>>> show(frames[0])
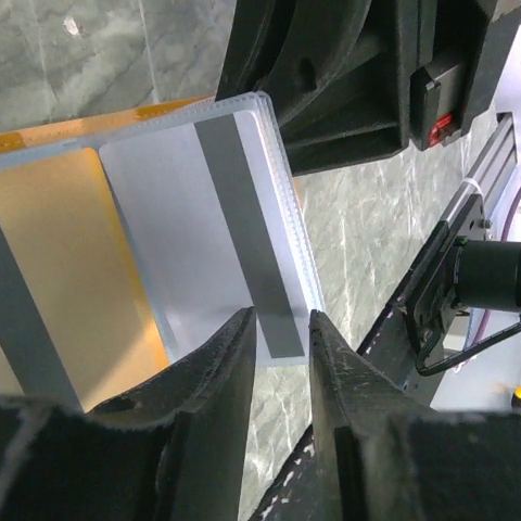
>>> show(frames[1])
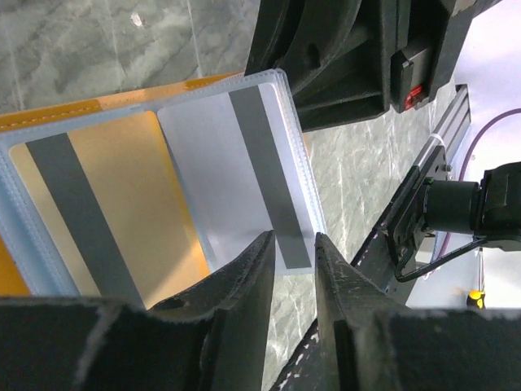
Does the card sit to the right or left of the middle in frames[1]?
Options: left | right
left
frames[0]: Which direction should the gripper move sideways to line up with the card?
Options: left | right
left
